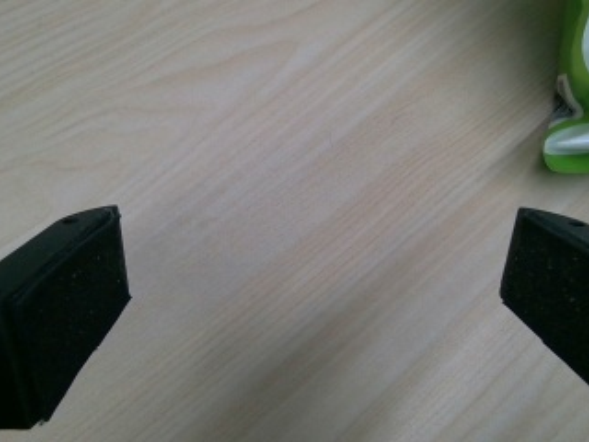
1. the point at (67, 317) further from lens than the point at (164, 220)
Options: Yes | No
No
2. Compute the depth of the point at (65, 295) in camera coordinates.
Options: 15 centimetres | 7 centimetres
7 centimetres
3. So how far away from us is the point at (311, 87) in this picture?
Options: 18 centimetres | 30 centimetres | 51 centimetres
18 centimetres
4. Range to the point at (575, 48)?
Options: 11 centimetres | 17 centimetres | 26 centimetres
17 centimetres
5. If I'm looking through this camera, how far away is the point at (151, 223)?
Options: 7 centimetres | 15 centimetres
15 centimetres
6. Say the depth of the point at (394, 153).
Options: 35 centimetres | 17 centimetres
17 centimetres
